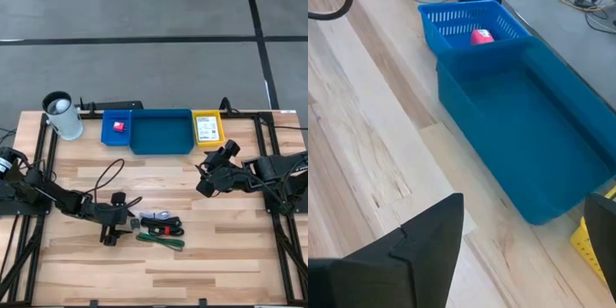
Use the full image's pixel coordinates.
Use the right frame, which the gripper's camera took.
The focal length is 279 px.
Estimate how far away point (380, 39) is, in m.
0.439
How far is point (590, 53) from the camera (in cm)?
238.7
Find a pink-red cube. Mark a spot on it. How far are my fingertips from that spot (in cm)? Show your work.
Where the fingertips would meet: at (525, 202), depth ≈ 10.9 cm
Pink-red cube: at (482, 36), depth ≈ 45.5 cm
Ahead = object depth - fingertip depth = 45.5 - 10.9 = 34.6 cm
Right of the fingertips ≈ -3.8 cm
Down from the fingertips ≈ -21.3 cm
Straight-line distance = √(ahead² + right² + down²) = √(34.6² + (-3.8)² + (-21.3)²) = 40.8 cm
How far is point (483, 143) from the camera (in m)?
0.339
